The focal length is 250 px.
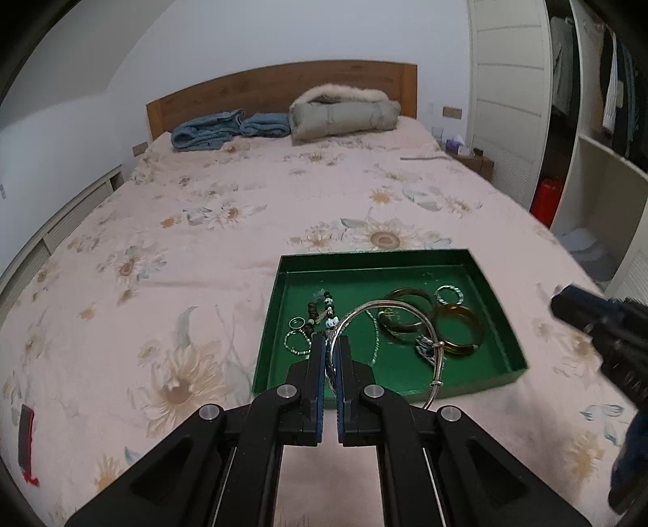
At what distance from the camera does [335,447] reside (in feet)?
0.64

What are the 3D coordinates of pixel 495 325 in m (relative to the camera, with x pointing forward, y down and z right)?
(0.272, 0.065, 0.219)

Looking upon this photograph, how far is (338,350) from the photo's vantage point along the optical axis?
103 millimetres

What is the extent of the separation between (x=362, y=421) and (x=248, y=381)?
221mm

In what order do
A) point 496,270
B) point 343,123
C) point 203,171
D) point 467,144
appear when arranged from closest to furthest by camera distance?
point 496,270, point 203,171, point 343,123, point 467,144

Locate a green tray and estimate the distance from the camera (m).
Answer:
[478,383], 0.202 m

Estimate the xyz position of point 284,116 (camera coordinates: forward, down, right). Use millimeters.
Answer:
(1130, -854, -244)

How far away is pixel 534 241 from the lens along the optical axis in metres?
0.42

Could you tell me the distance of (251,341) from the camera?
0.29 meters

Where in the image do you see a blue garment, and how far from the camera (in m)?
[227,131], 1.068 m

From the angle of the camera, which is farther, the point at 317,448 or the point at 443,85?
the point at 443,85

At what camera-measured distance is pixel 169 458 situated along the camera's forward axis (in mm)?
40

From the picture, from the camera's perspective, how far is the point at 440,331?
0.925 ft

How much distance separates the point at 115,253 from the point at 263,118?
3.305 feet

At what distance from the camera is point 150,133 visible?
125.4cm

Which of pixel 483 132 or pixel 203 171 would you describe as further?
pixel 483 132

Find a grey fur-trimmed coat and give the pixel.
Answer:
(344, 111)

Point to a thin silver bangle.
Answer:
[429, 324]

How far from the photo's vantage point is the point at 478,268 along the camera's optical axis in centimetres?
32.3

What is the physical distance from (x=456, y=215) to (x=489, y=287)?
0.27m

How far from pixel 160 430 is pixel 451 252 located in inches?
18.26
